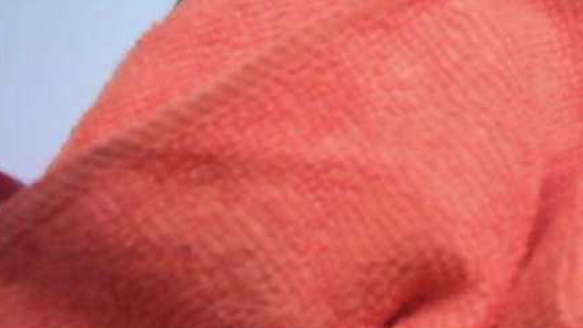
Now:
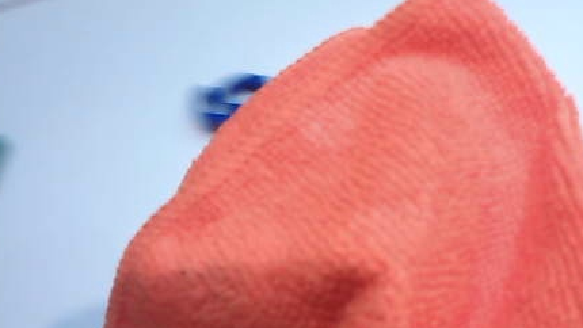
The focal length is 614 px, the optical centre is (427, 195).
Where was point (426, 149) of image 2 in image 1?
moved
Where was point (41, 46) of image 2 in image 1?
out of view
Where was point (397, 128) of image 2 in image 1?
moved
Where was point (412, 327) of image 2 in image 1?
moved
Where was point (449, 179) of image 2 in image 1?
moved
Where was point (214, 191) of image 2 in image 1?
moved
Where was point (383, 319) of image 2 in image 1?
moved
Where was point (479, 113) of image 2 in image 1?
moved
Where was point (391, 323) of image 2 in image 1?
moved
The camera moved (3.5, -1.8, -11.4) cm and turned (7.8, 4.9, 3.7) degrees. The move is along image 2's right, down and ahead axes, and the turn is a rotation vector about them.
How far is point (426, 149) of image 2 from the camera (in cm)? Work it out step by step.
In image 1: it moved, so can't triangulate
Depth by eye: about 10.8 cm
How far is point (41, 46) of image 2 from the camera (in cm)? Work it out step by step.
In image 1: out of view, so can't triangulate
Depth by eye: about 25.9 cm
